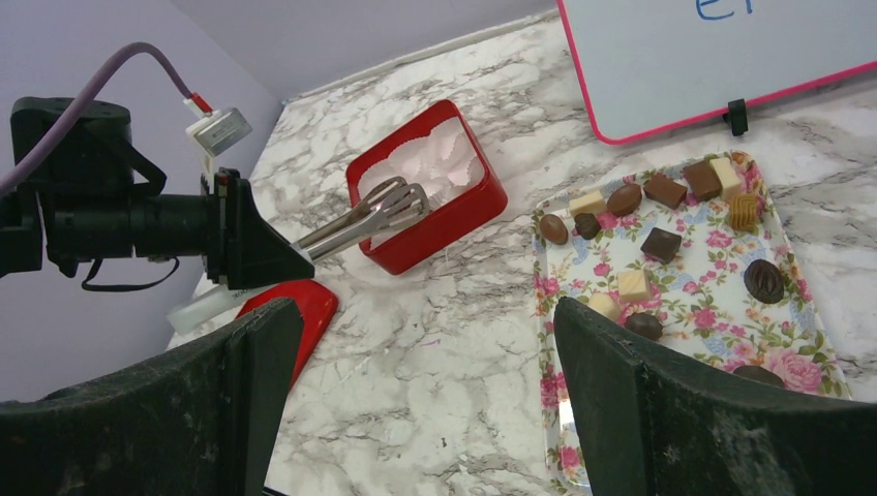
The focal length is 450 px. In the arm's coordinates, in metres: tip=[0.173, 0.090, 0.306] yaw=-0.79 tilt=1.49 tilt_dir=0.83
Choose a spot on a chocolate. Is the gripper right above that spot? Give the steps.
Chocolate: at (762, 276)
Where the gripper would land: (616, 452)
Error right in the image ≈ 0.143 m
Error up in the image ≈ 0.117 m
Image right, in the arm's axes = (cos(yaw), sin(yaw)) = (cos(-0.79), sin(-0.79)) = (0.704, -0.710)
Image up, in the arm's axes = (-sin(yaw), cos(yaw)) = (0.710, 0.704)
Move = error right × image right + error up × image up = 0.143 × (0.704, -0.710) + 0.117 × (0.710, 0.704) = (0.184, -0.019) m
Goal = tip + move = (0.173, 0.090) + (0.184, -0.019) = (0.357, 0.071) m
Length of the move = √(0.184² + (-0.019)²) = 0.185 m
Lined up (within 0.02 m)? 0.185 ≥ 0.02, so no
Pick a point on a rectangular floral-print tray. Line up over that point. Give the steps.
Rectangular floral-print tray: at (732, 331)
Where the gripper would land: (616, 452)
Error right in the image ≈ 0.109 m
Error up in the image ≈ 0.080 m
Image right, in the arm's axes = (cos(yaw), sin(yaw)) = (cos(-0.79), sin(-0.79)) = (0.704, -0.710)
Image up, in the arm's axes = (-sin(yaw), cos(yaw)) = (0.710, 0.704)
Move = error right × image right + error up × image up = 0.109 × (0.704, -0.710) + 0.080 × (0.710, 0.704) = (0.134, -0.021) m
Goal = tip + move = (0.173, 0.090) + (0.134, -0.021) = (0.307, 0.069) m
Length of the move = √(0.134² + (-0.021)²) = 0.136 m
Lined up before the move (within 0.02 m)? 0.136 ≥ 0.02, so no
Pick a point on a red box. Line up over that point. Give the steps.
Red box: at (464, 214)
Where the gripper would land: (616, 452)
Error right in the image ≈ -0.110 m
Error up in the image ≈ 0.265 m
Image right, in the arm's axes = (cos(yaw), sin(yaw)) = (cos(-0.79), sin(-0.79)) = (0.704, -0.710)
Image up, in the arm's axes = (-sin(yaw), cos(yaw)) = (0.710, 0.704)
Move = error right × image right + error up × image up = -0.110 × (0.704, -0.710) + 0.265 × (0.710, 0.704) = (0.111, 0.265) m
Goal = tip + move = (0.173, 0.090) + (0.111, 0.265) = (0.284, 0.355) m
Length of the move = √(0.111² + 0.265²) = 0.287 m
Lined up before the move (within 0.02 m)? 0.287 ≥ 0.02, so no
